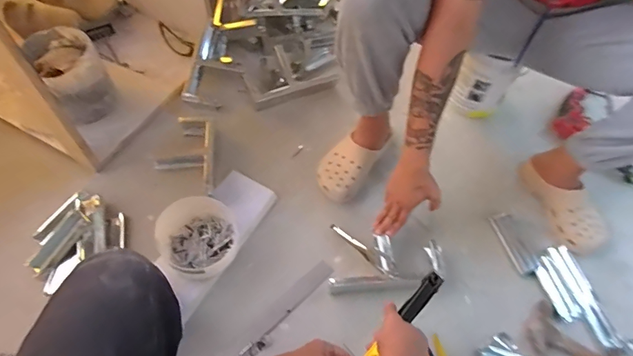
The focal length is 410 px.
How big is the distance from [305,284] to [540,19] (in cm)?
68.2

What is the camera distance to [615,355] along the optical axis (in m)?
0.758

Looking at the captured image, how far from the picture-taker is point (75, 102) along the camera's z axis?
36.30 inches

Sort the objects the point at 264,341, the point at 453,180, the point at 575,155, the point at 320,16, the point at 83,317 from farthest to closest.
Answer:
1. the point at 320,16
2. the point at 453,180
3. the point at 575,155
4. the point at 264,341
5. the point at 83,317

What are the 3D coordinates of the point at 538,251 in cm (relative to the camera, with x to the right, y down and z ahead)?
(49.3, 16.3, 88.7)

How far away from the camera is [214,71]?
1.067m

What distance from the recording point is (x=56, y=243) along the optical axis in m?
0.813

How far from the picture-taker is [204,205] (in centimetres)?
85.0

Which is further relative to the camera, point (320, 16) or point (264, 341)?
point (320, 16)

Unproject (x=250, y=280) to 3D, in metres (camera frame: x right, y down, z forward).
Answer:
(-0.133, 0.206, 0.825)

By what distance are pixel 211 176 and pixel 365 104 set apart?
379 millimetres

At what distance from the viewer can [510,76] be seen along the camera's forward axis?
0.959 metres

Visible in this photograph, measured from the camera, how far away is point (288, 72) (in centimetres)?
113.2

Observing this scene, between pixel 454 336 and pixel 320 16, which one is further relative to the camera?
pixel 320 16

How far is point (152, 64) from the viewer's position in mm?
1141

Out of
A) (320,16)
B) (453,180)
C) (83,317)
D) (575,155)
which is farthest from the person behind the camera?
(320,16)

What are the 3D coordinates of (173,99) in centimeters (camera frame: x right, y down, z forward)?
(-36.1, -19.8, 103.2)

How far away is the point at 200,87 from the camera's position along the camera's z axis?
108.9 centimetres

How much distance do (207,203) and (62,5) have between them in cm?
69.0

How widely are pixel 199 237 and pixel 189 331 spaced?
7.26 inches

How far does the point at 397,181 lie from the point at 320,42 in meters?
0.580

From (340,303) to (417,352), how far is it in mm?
235

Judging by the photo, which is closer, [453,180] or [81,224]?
[81,224]
